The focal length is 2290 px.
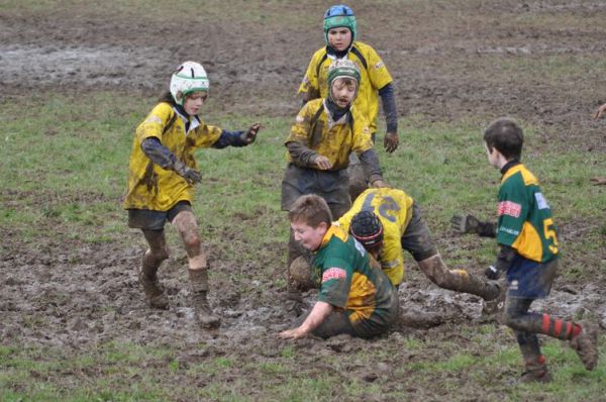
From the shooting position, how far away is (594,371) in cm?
1459

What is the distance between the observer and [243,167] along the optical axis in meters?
28.9

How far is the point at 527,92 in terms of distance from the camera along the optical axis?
36.7 metres

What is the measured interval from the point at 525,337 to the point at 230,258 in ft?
25.8

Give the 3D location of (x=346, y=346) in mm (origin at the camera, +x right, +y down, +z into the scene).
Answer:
(307, 1020, 16016)

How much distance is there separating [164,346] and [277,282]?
13.1 ft

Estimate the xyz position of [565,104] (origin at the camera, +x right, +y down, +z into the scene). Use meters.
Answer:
(4.00, -1.47, 35.00)

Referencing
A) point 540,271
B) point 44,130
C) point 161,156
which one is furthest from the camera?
point 44,130

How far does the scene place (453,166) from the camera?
2845 cm

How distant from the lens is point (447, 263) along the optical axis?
21078 mm

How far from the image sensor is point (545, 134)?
103 ft

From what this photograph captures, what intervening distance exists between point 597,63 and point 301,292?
76.4 feet

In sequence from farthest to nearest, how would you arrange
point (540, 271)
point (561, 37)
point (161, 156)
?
point (561, 37)
point (161, 156)
point (540, 271)

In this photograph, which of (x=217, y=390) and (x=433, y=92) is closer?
(x=217, y=390)

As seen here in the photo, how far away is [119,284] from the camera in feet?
67.2

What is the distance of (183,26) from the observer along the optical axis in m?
49.0

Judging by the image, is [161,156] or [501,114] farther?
[501,114]

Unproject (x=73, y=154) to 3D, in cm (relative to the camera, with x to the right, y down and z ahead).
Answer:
(-302, -62, 3008)

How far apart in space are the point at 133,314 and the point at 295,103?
56.3 feet

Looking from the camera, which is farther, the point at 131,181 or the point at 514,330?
the point at 131,181

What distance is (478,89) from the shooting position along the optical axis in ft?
122

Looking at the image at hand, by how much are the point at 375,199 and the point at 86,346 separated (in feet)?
7.87

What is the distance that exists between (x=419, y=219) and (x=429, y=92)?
19736 mm
